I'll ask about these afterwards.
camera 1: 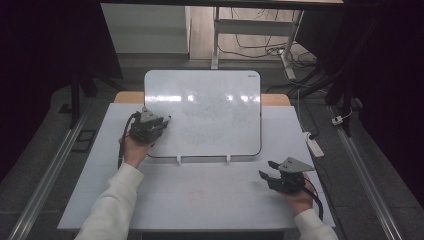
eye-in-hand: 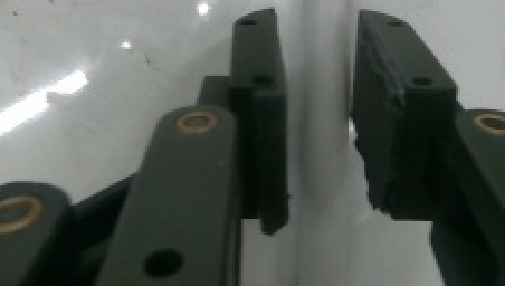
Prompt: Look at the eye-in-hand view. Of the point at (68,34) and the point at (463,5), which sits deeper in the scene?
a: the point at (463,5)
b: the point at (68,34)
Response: a

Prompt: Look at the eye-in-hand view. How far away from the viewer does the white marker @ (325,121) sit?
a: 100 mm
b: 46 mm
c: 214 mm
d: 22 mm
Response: a

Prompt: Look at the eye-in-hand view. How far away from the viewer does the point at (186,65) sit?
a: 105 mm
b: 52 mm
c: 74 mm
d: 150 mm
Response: a

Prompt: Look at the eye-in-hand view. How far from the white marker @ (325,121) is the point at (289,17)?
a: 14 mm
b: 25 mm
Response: b

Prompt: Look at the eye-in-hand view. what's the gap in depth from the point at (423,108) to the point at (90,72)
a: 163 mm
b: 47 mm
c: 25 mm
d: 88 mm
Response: c

